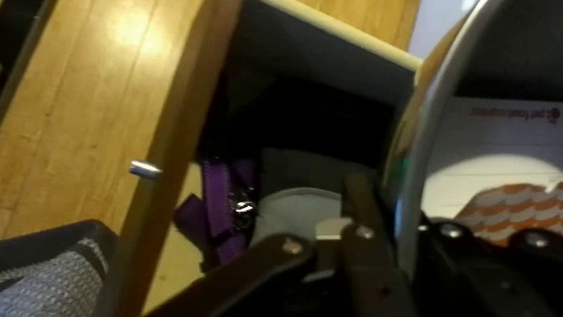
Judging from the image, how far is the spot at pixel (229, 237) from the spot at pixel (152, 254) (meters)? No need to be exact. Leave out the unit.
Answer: 0.15
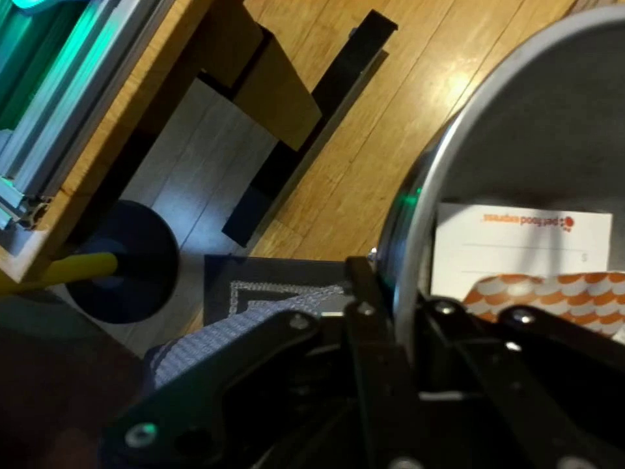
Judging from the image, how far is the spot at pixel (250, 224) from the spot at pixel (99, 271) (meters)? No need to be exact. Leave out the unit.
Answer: 0.47
